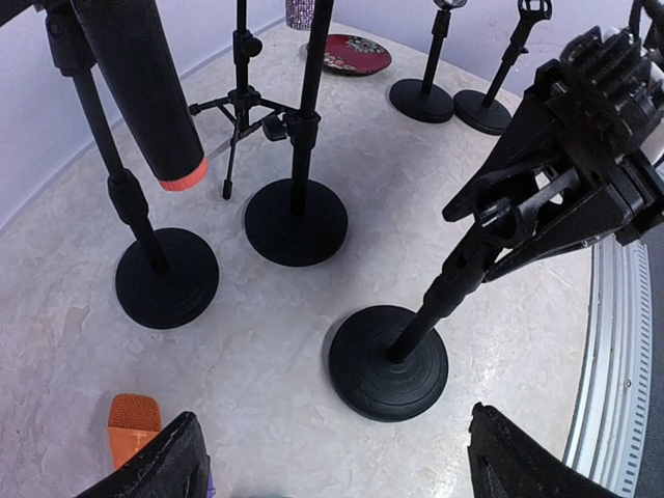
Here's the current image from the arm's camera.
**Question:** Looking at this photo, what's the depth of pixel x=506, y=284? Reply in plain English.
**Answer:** The depth is 39.5 cm.

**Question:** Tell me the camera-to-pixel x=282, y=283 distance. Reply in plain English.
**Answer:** Estimated at 36.3 cm.

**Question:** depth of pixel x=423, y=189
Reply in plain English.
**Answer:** About 46.0 cm from the camera.

